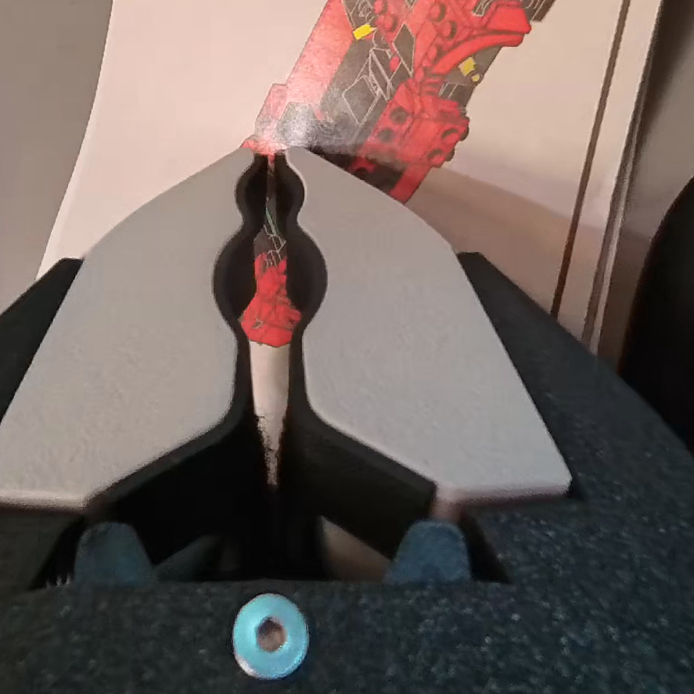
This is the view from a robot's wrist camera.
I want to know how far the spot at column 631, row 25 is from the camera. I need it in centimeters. 11.3 centimeters.
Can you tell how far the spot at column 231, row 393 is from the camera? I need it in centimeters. 7.6 centimeters.
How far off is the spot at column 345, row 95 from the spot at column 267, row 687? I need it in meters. 0.112 meters.
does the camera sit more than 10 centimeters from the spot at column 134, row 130 Yes.
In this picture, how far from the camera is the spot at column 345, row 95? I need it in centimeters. 13.1 centimeters.
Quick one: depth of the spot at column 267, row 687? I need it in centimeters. 5.4 centimeters.
